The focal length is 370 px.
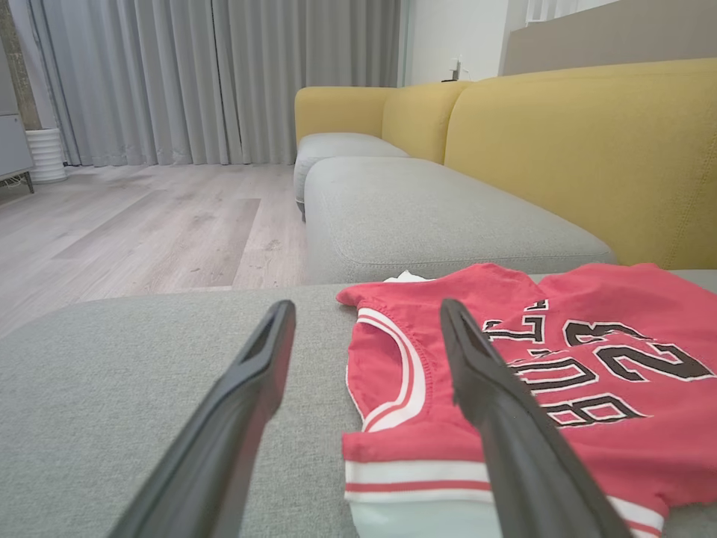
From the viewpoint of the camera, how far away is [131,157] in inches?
130.79

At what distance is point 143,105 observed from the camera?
318.6cm

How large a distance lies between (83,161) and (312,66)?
2.207 metres

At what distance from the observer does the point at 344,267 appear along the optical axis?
61.1 cm

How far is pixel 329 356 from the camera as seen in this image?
0.949 ft

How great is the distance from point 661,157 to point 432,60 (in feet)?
7.396

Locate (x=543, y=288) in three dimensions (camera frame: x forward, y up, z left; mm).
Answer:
(373, -20, -192)

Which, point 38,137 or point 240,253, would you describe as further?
point 38,137

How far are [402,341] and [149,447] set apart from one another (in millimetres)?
177

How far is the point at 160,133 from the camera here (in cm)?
328.7

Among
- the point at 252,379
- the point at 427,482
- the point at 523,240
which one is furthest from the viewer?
the point at 523,240

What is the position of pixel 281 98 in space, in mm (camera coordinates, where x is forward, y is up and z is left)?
(3346, 1540, 690)

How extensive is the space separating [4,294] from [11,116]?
165.1 centimetres

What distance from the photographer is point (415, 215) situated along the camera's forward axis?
0.722 m

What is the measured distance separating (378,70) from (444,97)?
2.081 meters

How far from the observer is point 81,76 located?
302.0 centimetres

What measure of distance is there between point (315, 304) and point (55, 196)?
105.64 inches

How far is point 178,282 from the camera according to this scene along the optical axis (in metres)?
1.236

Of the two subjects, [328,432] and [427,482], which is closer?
[427,482]

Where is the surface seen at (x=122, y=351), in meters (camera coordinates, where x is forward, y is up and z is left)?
(0.306, -0.070, 0.200)

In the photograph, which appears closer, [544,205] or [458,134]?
[544,205]

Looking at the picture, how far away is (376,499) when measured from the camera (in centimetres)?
16.5

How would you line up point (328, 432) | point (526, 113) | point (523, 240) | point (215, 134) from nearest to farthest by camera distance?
point (328, 432) → point (523, 240) → point (526, 113) → point (215, 134)
